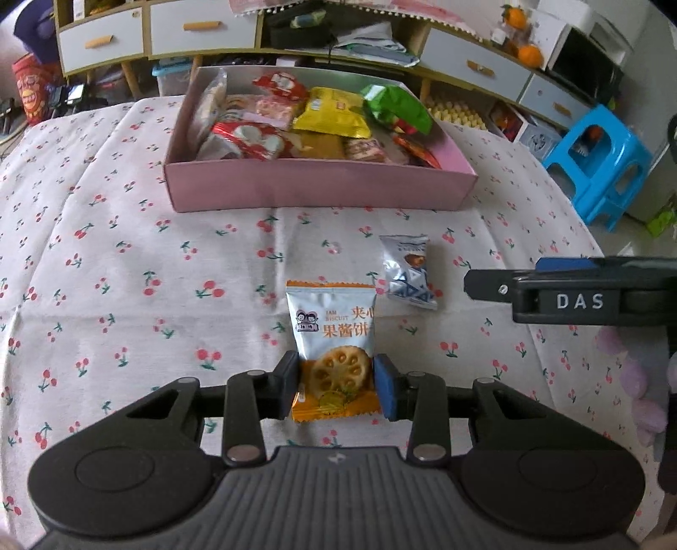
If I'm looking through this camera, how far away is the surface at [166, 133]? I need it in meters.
Its depth is about 0.261 m.

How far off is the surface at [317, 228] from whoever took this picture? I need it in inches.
Estimated at 9.0 in.

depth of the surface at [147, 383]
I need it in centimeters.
14.6 cm.

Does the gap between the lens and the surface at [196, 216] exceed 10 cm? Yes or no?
yes

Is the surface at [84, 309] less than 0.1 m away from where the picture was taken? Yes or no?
no

